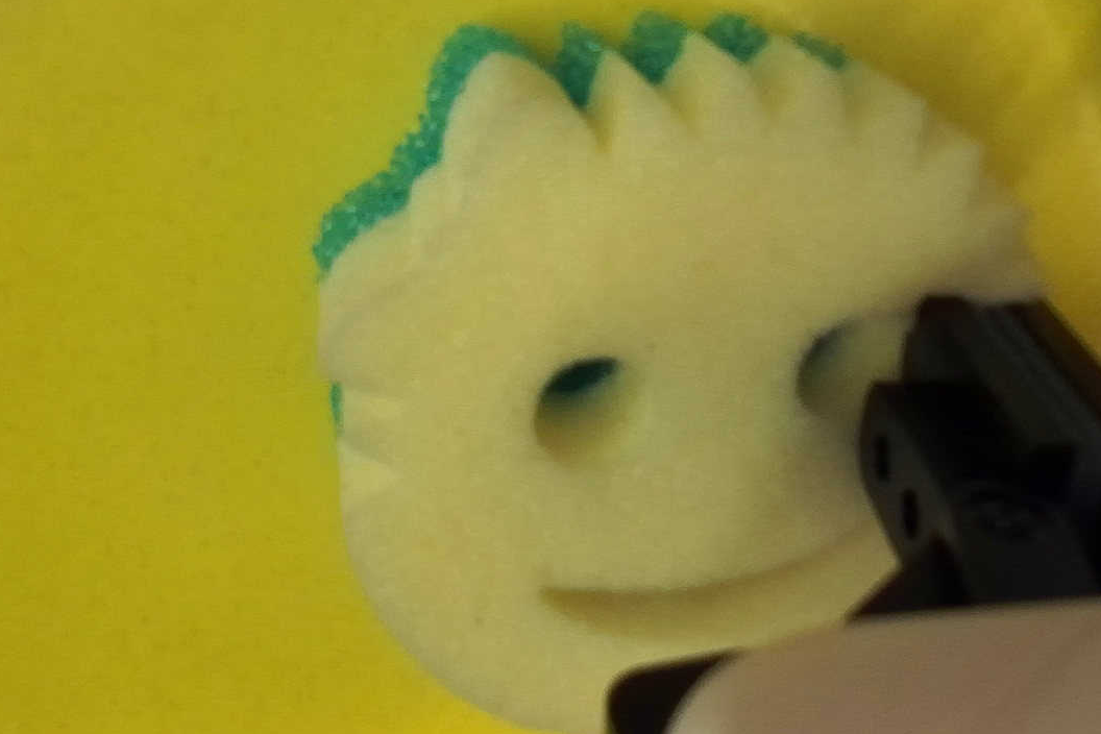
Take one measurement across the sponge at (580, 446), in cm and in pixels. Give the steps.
Physical span ≈ 10.0 cm
Edges: (451, 690), (796, 39)
Span in pixels = √((796 - 451)² + (690 - 39)²) = 737 px
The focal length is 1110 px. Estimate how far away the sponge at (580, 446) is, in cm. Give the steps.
Distance = focal length × physical span / span in pixels = 1110 × 10.0 / 737 = 15.1 cm
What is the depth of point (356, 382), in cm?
14.1
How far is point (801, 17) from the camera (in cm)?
15.8
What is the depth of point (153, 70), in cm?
15.1
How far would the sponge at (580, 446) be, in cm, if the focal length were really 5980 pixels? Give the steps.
Distance = focal length × physical span / span in pixels = 5980 × 10.0 / 737 = 81.1 cm
